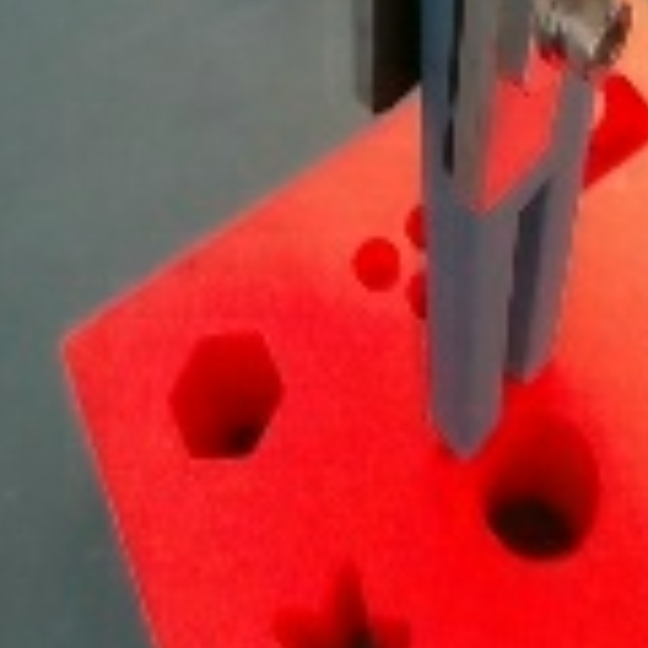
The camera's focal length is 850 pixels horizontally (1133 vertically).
The distance from the camera to the point at [375, 440] is 25 cm.
Of the point at [391, 591] and the point at [510, 542], the camera is farther from the point at [510, 542].
Measured from the camera, the point at [261, 159] is 36 cm away.
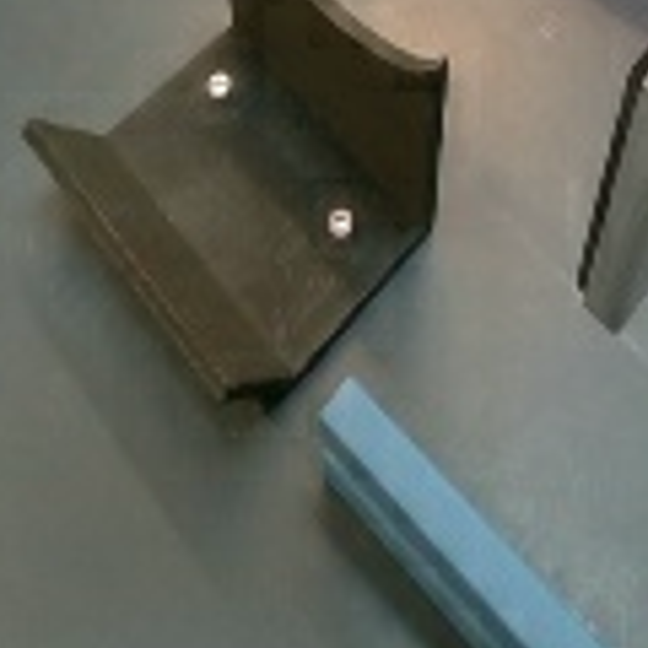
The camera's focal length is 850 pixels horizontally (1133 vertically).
The distance from the camera to the fixture at [251, 186] is 34 cm.
Of the point at [40, 229] and the point at [429, 137], the camera is farther from the point at [40, 229].
Measured from the camera, the point at [337, 618] is 29 cm away.
